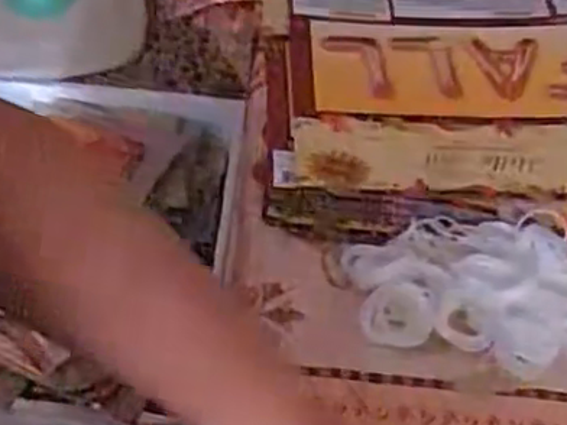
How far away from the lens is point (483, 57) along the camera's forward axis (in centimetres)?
49.8

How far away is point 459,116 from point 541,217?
0.245ft

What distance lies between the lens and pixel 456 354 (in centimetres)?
40.6

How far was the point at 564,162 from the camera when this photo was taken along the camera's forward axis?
0.452 meters

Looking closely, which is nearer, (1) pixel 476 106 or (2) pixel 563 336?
(2) pixel 563 336

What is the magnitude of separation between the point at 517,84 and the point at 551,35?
0.045 metres

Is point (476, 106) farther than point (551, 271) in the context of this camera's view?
Yes

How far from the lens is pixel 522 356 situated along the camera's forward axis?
15.92 inches

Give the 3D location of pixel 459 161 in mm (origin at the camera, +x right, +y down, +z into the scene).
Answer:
(89, -26, 451)

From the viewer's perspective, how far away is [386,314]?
41.4 centimetres

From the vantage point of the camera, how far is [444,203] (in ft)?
1.437

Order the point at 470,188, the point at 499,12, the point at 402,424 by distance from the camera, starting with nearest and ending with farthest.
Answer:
the point at 402,424
the point at 470,188
the point at 499,12

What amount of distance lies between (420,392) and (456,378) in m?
0.018

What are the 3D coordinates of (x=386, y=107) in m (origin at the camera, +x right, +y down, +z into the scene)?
(0.055, -0.056, 0.471)

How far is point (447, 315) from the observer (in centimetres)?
41.0

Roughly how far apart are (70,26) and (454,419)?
1377 mm

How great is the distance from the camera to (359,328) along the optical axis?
41.5cm

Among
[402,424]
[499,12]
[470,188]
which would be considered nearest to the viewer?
[402,424]

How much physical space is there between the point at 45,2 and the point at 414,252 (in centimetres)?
133.8

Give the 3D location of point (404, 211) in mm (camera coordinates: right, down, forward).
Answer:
(60, 0, 437)

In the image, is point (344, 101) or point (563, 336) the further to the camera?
point (344, 101)

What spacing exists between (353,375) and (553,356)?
0.297 ft

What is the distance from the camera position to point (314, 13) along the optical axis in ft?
1.673
